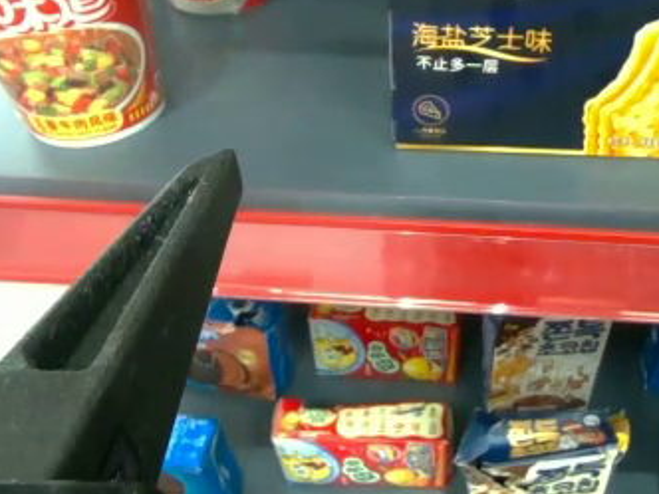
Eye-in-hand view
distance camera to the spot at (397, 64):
27.4 cm.
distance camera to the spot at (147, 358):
9.4 cm.
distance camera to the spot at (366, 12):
40.3 cm.
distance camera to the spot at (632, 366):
64.3 cm.
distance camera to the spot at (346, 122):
31.9 cm.
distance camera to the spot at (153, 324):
9.6 cm.
